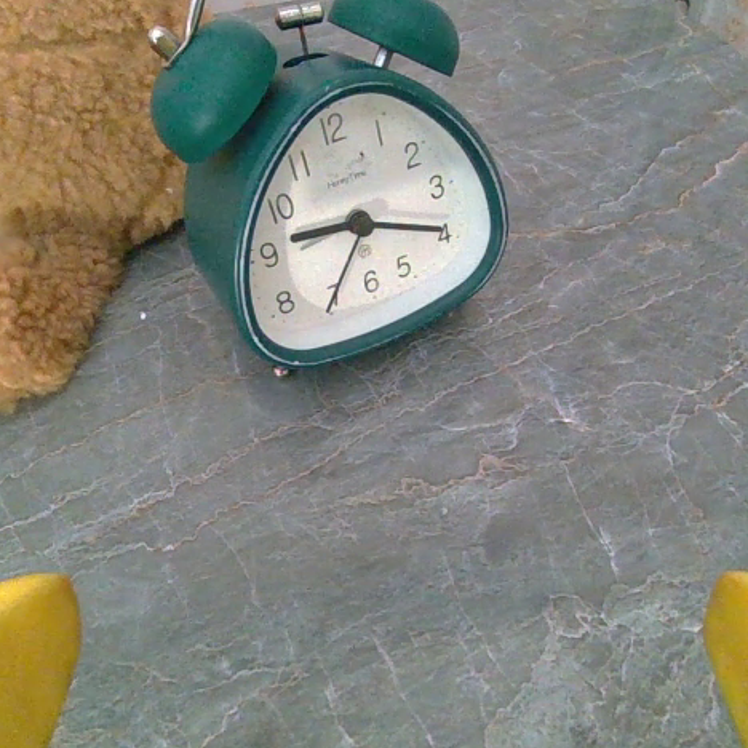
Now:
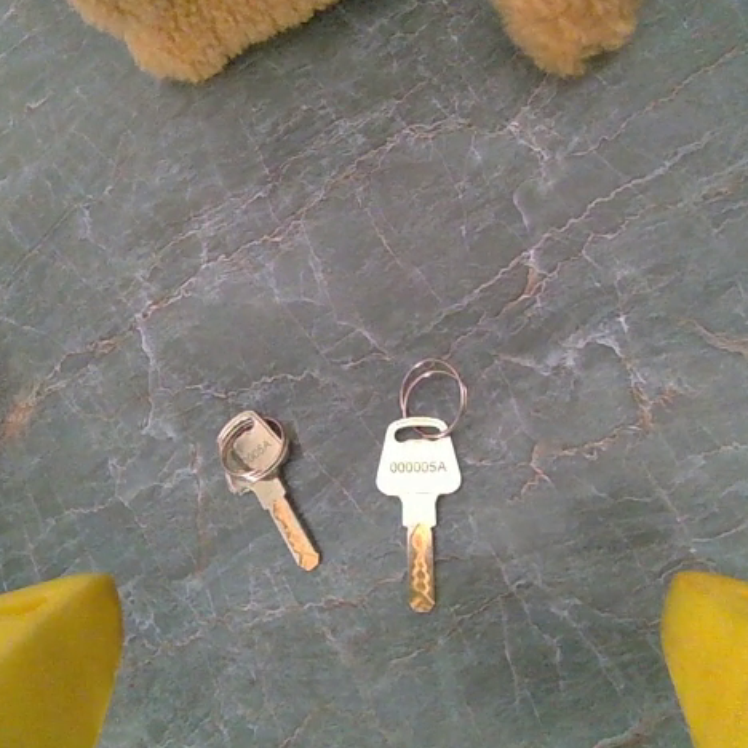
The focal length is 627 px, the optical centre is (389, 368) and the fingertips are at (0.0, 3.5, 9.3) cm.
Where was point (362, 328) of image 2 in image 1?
out of view
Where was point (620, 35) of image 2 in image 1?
[39, 384]
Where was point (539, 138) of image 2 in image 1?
out of view
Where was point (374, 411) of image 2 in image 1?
out of view
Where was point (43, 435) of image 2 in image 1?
out of view
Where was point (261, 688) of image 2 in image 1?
out of view
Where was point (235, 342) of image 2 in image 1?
out of view
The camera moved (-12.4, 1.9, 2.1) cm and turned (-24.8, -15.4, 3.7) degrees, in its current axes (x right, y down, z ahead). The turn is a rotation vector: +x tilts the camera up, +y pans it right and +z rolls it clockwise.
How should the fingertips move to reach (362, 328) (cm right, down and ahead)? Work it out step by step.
Match in image 1: out of view, so can't triangulate
Depth by eye ≈ 19.5 cm
Right of the camera = (x - centre x) * depth / focal length = (362 - 389) * 19.5 / 627 = -0.8 cm
Down from the camera = (y - centre y) * depth / focal length = (328 - 368) * 19.5 / 627 = -1.2 cm
Offset = (right, down, depth) - fingertips = (-0.8, -1.2, 19.5) - (0.0, 3.5, 9.3) = (-0.8, -4.7, 10.2) cm
Between the fingers? no
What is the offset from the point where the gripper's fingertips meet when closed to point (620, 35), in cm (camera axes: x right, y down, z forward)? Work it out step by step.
Match in image 1: (39, 384)
Lens distortion: small
Without the rotation = (39, 384) rotated by (24.8, 15.4, -3.7) degrees = (213, 128)
Shift in x = 213 - 620 = -407 px
Pixels from centre = 213 - 389 = -176 px
Depth = (focal length * move right - pixels from centre * move ahead) / shift = (627 * (-12.4) - (-176) * 2.1) / (-407) = (-7774.8 - (-369.6)) / (-407) = -7405.2 / (-407) = 18.2 cm
Right of the camera ≈ 6.8 cm
Down from the camera ≈ -9.8 cm
Offset = (right, down, depth) - fingertips = (6.8, -9.8, 18.2) - (0.0, 3.5, 9.3) = (6.8, -13.3, 8.9) cm
Between the fingers? no
